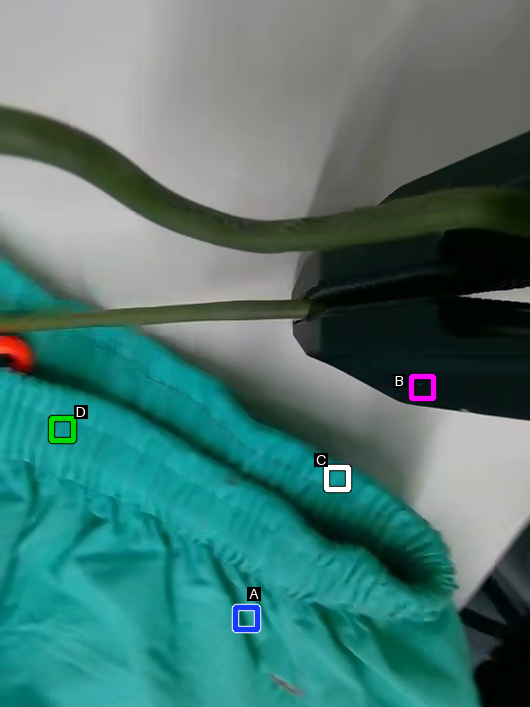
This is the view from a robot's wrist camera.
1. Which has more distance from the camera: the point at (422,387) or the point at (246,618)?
The point at (246,618)
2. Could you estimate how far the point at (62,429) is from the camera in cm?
About 8.9 cm
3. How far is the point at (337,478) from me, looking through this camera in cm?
About 8.7 cm
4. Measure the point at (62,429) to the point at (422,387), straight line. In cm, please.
About 7.0 cm
